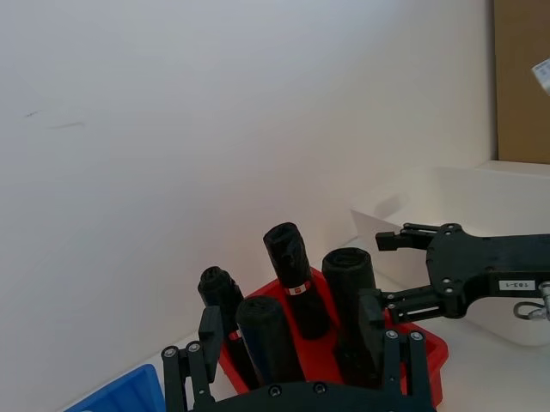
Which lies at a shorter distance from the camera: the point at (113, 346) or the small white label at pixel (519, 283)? the small white label at pixel (519, 283)
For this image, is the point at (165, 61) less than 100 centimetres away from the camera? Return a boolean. true
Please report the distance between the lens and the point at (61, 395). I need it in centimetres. 46.2 centimetres
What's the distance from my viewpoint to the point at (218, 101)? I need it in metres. 0.500 metres
